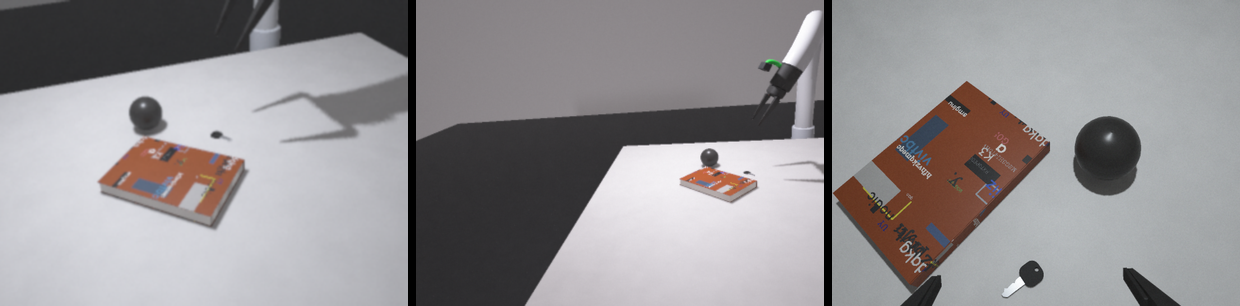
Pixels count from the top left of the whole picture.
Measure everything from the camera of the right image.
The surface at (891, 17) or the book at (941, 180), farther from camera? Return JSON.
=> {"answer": "surface at (891, 17)"}
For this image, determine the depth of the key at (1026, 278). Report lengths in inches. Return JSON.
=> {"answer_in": 12.4}
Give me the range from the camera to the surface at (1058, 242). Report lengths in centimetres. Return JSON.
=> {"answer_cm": 33.5}
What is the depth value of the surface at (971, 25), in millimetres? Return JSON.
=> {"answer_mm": 491}
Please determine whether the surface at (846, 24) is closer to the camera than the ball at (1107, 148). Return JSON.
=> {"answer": false}
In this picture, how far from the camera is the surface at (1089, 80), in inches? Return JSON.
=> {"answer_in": 17.0}
